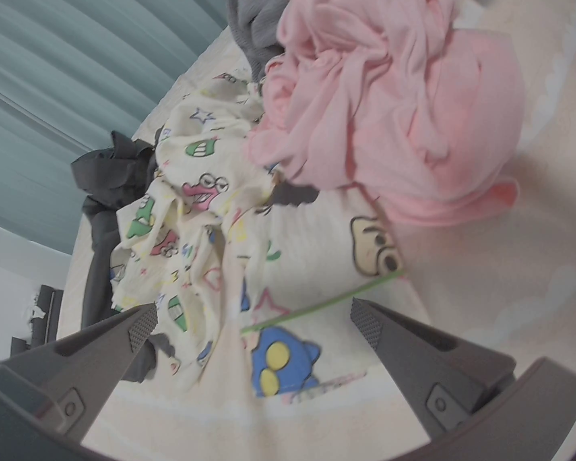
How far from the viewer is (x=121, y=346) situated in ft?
0.192

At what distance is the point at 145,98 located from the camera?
0.908 m

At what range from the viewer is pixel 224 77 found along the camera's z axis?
204 mm

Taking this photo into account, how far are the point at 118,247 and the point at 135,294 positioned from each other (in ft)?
0.195

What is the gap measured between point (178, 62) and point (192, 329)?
1.338 meters

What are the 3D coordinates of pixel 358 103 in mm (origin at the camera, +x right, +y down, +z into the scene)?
(37, -61, 91)

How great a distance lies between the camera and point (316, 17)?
7.5cm

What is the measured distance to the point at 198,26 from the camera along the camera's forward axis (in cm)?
72.5

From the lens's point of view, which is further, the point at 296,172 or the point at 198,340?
the point at 198,340

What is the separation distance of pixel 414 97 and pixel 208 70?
0.572 m

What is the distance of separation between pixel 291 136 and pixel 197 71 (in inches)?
25.88

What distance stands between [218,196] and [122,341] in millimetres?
128

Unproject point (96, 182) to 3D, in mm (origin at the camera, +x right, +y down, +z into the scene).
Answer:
(-257, -58, 201)

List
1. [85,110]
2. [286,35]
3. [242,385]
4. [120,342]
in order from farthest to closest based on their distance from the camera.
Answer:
[85,110] → [242,385] → [286,35] → [120,342]

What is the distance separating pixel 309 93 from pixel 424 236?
0.104m

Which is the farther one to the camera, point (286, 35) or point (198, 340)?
point (198, 340)

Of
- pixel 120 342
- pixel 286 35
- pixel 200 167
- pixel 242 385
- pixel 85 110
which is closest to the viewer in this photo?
pixel 120 342

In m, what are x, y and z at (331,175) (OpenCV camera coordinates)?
(0.025, -0.031, 0.117)

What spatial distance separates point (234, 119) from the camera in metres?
0.176

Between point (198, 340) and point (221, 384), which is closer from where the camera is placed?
point (221, 384)

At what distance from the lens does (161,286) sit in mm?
203

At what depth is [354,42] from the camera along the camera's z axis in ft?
0.260

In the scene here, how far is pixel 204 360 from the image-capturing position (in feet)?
0.511
